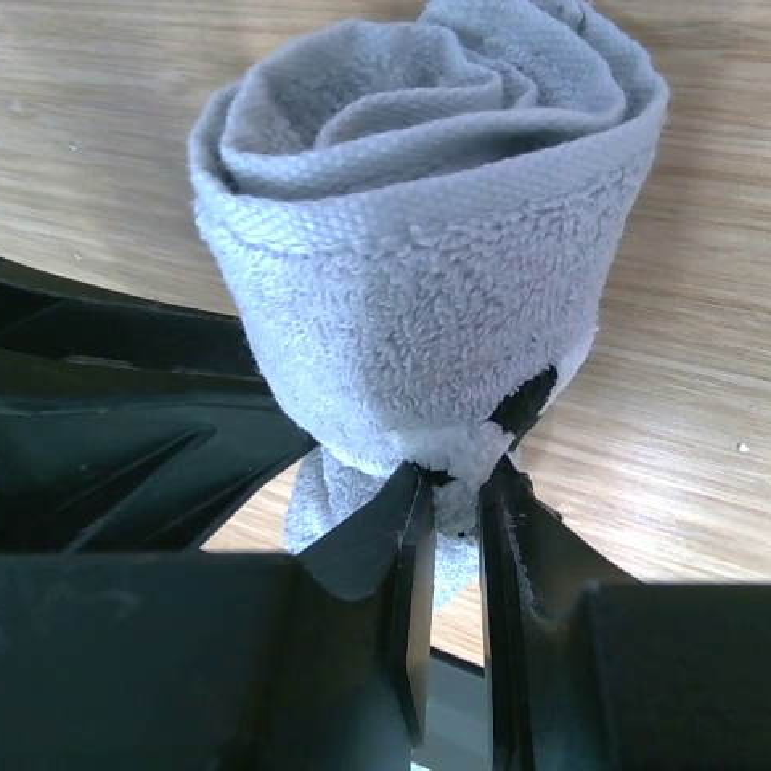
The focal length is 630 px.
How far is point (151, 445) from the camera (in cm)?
13.9
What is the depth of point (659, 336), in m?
0.14
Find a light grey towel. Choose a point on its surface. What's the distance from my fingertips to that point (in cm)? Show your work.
Where the fingertips would meet: at (457, 461), depth ~ 14.9 cm
Light grey towel: at (420, 185), depth ~ 8.2 cm
Ahead = object depth - fingertip depth = 8.2 - 14.9 = -6.7 cm
Right of the fingertips ~ -0.4 cm
Down from the fingertips ~ -4.4 cm
Total distance = sqrt(ahead**2 + right**2 + down**2) = sqrt((-6.7)**2 + (-0.4)**2 + (-4.4)**2) = 8.0 cm
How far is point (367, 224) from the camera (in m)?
0.08
